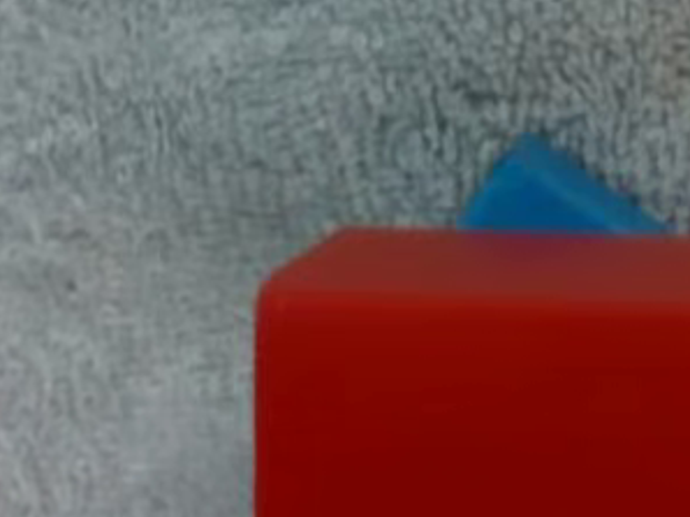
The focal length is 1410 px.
What's the camera depth reading for pixel (679,54)?
1) 11.0cm 2) 17.3cm
2) 17.3cm
Estimate, in the real 3D scene, the distance from pixel (556,392) to pixel (679,54).
1) 5.0cm 2) 8.4cm
2) 8.4cm
From this vantage point, how far off is pixel (651,286)?
1) 19.8cm 2) 5.7cm 3) 3.0cm 4) 10.6cm
4) 10.6cm
Pixel (304,244) is how far from the camera?
1) 18.5cm 2) 10.7cm 3) 31.9cm 4) 6.2cm
1) 18.5cm
Pixel (230,17) is further than pixel (556,392) by how much?
1) 13.3cm 2) 7.9cm 3) 2.8cm 4) 4.7cm
2) 7.9cm
What is the depth value of pixel (452,133)?
1) 17.9cm 2) 57.5cm 3) 32.1cm
1) 17.9cm
What's the length of the vector from pixel (651,286) to pixel (230,17)?
1) 8.9cm 2) 18.9cm
1) 8.9cm
